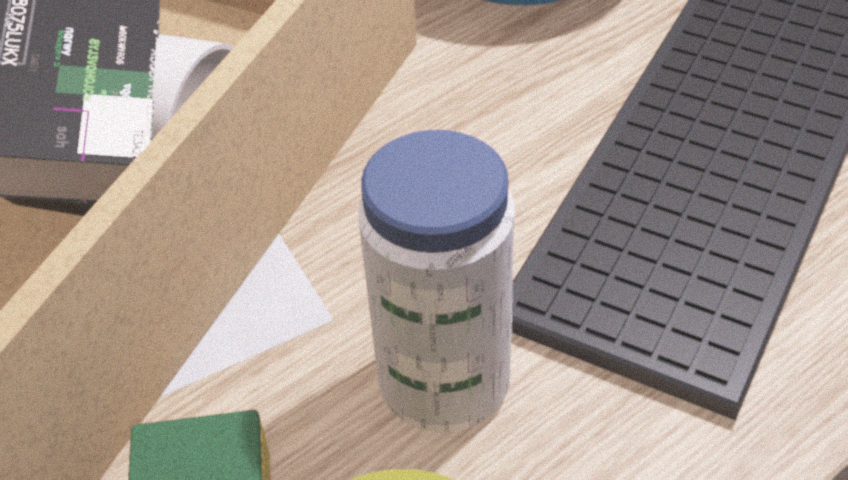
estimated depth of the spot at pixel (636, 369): 56 cm
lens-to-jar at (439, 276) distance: 46 cm
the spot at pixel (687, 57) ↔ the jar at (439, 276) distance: 32 cm
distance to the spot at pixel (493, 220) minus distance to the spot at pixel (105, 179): -10 cm
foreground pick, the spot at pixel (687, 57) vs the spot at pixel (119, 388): the spot at pixel (119, 388)
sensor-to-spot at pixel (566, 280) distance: 60 cm
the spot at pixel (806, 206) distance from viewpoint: 63 cm
